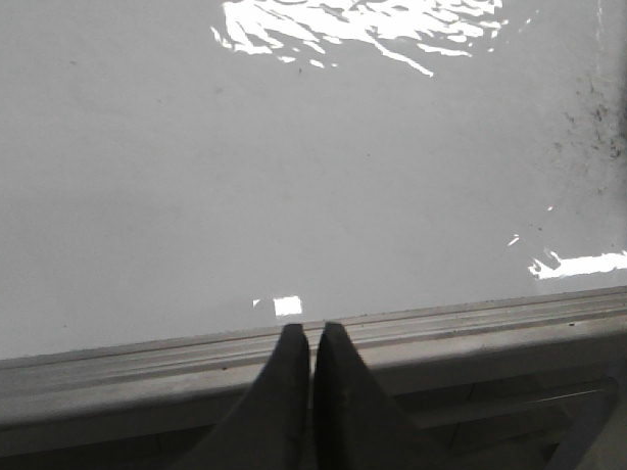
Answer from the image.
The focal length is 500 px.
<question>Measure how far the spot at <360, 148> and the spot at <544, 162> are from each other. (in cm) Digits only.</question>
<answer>7.3</answer>
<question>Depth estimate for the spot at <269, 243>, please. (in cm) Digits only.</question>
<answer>16.9</answer>
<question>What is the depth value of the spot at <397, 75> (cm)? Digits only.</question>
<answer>18.1</answer>
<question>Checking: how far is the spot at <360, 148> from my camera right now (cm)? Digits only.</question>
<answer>17.7</answer>
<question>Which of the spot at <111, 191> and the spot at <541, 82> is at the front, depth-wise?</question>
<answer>spot at <111, 191></answer>
